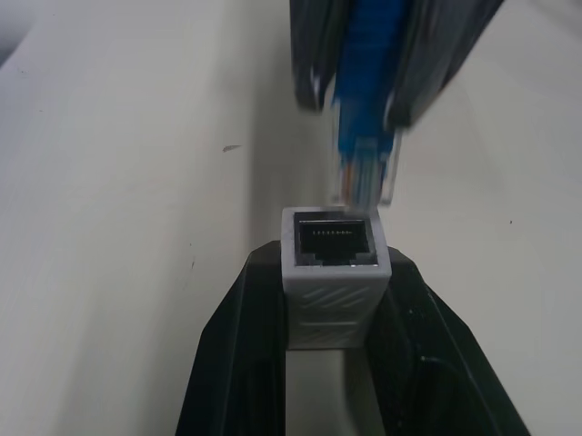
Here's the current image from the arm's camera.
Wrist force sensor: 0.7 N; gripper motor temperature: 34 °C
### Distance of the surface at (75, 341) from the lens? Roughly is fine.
95 millimeters

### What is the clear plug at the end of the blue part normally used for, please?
Connecting a network cable

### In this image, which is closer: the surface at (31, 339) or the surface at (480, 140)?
The surface at (31, 339)

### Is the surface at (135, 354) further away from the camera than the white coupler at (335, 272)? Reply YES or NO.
YES

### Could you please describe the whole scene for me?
A small white block with a network-style socket is held between black gripper fingers over a pale surface. Just above it, a clear plug on something blue is held between dark jaws and appears to be lined up near the socket. The upper part is blurry, and the pale surface has a few small dark marks.

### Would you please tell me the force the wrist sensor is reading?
The wrist force sensor is reading 0.7 N.

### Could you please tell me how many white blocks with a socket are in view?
One

